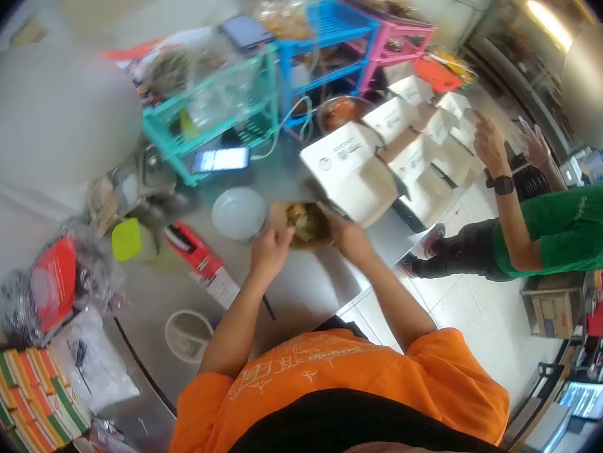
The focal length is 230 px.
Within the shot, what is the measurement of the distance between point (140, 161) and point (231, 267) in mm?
410

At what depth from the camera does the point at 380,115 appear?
571 mm

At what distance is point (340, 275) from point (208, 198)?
0.449 metres

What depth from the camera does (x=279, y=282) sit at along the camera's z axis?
567 millimetres

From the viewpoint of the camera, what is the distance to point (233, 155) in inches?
23.06

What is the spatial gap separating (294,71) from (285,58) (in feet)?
0.137

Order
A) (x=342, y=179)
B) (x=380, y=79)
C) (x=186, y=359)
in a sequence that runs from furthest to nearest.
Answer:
(x=380, y=79) > (x=342, y=179) > (x=186, y=359)

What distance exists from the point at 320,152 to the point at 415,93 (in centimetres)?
46.8

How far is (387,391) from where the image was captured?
186mm

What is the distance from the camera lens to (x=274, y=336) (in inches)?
21.55

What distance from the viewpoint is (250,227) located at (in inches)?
22.11

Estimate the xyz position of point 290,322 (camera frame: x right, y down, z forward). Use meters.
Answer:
(-0.027, 0.241, 0.553)

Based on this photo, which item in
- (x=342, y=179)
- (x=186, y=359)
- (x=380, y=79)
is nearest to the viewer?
(x=186, y=359)

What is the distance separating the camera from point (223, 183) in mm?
681

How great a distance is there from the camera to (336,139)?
57.1cm

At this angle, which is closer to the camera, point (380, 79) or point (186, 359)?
point (186, 359)

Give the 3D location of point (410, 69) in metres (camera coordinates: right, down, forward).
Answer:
(0.413, -0.594, 0.662)

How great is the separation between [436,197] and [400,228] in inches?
6.09

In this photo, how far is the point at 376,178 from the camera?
653 millimetres

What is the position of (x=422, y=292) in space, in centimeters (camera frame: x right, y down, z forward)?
(111.7, 60.4, 188.4)

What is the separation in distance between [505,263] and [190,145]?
39.35 inches

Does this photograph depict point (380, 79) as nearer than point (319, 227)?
No
